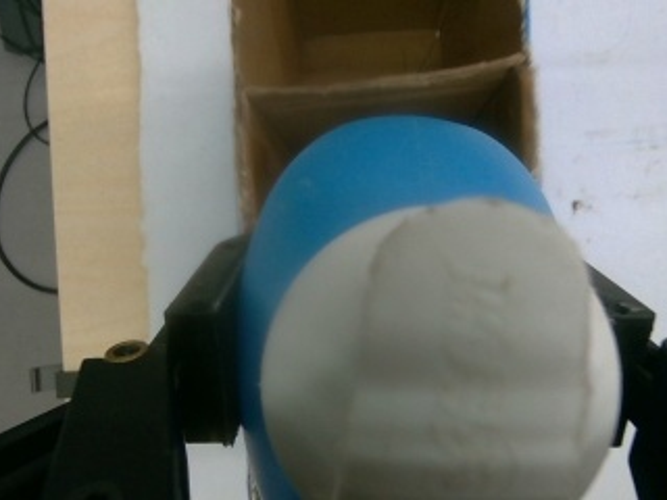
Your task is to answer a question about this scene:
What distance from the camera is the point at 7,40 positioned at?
41.64 inches

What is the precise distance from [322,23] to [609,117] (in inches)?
7.99

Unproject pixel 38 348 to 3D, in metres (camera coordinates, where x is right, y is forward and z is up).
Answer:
(-0.683, 1.054, -0.230)

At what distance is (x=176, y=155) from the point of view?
333 mm

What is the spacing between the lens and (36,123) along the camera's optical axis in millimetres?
1061

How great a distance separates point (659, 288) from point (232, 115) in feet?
1.040

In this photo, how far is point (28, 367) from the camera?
1.056 metres

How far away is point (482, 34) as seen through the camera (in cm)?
19.8

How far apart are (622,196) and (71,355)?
422 mm

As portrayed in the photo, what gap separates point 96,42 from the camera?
1.170 feet

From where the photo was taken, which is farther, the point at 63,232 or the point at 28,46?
the point at 28,46

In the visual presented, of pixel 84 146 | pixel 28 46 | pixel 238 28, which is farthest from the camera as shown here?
pixel 28 46

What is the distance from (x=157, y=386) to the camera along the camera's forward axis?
0.213ft

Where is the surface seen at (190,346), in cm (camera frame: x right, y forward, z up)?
(-2.4, 7.5, -1.6)

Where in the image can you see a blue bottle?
(390, 196)

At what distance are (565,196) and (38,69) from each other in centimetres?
119.8

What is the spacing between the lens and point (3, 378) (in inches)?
41.81

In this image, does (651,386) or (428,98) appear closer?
(651,386)
